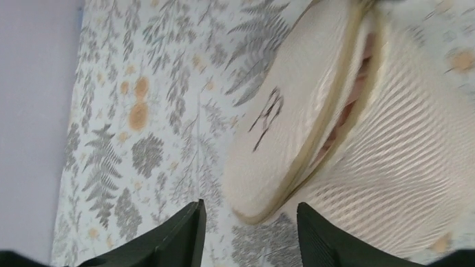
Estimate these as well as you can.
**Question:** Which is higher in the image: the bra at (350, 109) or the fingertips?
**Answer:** The bra at (350, 109) is higher in the image.

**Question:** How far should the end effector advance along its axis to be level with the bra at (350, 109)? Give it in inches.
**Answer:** Around 0.8 in forward.

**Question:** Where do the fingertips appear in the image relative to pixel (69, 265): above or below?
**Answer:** The fingertips appear above pixel (69, 265) in the image.

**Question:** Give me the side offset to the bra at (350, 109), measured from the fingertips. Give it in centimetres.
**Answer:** Should be 4.4 cm right.

